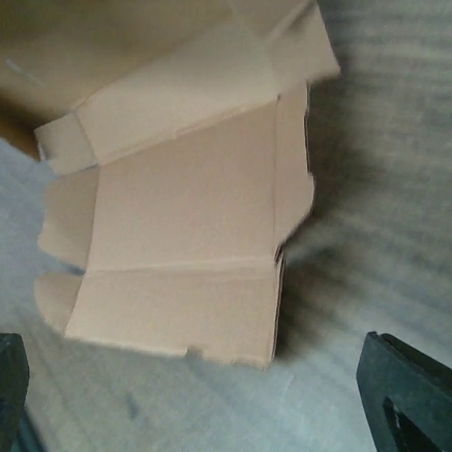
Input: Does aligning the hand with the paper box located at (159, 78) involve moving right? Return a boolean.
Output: False
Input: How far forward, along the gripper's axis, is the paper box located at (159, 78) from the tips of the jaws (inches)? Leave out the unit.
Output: 8.6
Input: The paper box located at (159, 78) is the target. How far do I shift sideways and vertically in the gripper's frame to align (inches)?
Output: left: 0.9 / up: 1.5
